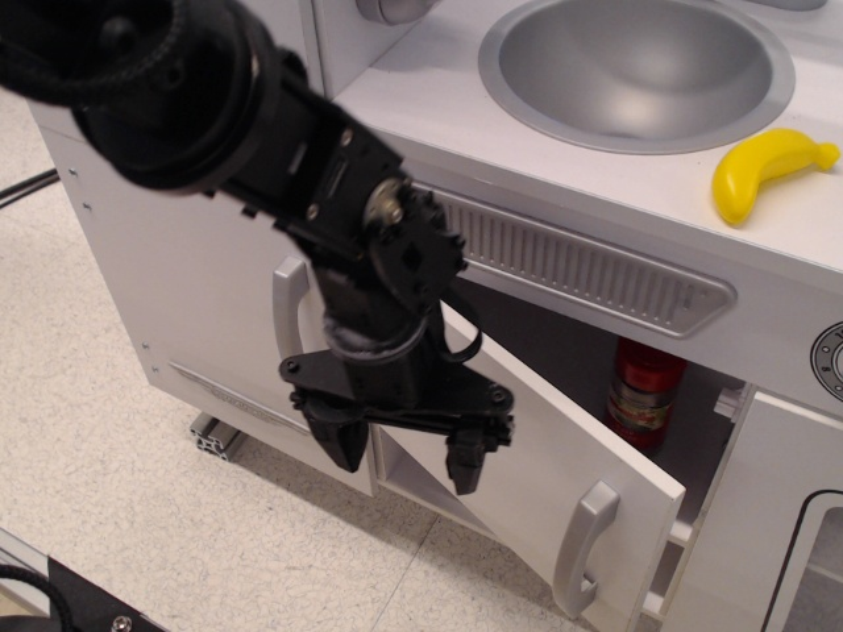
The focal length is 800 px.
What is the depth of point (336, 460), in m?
0.379
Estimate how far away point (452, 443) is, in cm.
33.6
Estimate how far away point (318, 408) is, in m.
0.351
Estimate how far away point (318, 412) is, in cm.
35.0
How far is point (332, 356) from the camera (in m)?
0.350
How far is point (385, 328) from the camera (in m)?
0.285
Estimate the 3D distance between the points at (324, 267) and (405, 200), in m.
0.044
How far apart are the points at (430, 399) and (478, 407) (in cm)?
2.1
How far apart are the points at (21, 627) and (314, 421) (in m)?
0.136
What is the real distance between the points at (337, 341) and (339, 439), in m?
0.079
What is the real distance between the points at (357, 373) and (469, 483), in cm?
8.4
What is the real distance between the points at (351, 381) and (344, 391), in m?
0.016
